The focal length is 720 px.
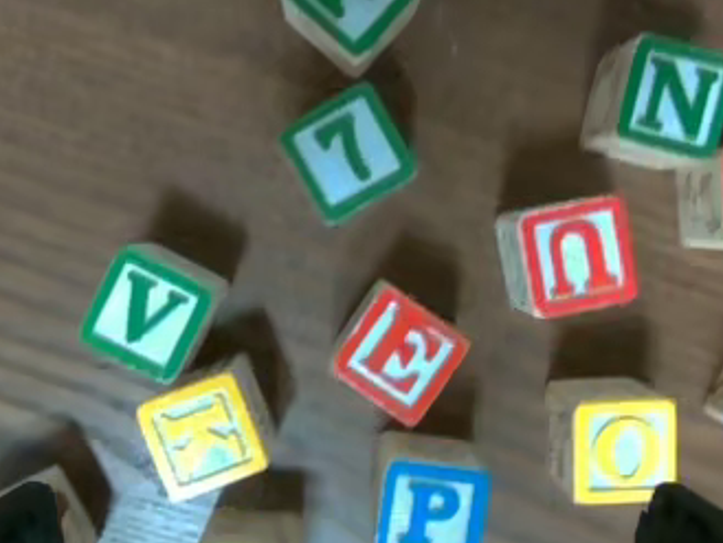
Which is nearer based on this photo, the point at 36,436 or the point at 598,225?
the point at 598,225

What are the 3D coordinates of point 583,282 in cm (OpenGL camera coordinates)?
(6.2, -0.3, -20.3)

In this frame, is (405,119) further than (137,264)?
Yes

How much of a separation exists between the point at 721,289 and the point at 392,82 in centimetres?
12.6

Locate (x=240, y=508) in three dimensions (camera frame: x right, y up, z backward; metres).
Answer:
(-0.040, -0.078, -0.233)

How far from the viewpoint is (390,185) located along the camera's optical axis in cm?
19.9

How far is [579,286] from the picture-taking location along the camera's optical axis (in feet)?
0.666

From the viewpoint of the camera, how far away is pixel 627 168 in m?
0.231

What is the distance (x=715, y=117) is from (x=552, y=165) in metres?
0.048

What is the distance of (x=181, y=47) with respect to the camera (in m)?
0.223

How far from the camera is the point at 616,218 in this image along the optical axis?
202 mm

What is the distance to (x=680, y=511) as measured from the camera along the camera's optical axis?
0.087 meters

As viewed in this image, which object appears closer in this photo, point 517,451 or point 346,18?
point 346,18

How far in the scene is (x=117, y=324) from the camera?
0.198 meters

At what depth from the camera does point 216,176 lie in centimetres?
22.6

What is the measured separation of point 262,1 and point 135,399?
0.133 m

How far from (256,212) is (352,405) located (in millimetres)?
70

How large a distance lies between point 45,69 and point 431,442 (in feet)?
0.556

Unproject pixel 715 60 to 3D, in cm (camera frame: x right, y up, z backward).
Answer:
(9.8, 5.9, -20.0)

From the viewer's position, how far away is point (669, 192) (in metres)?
0.232

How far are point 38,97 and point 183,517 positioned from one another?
0.143 metres
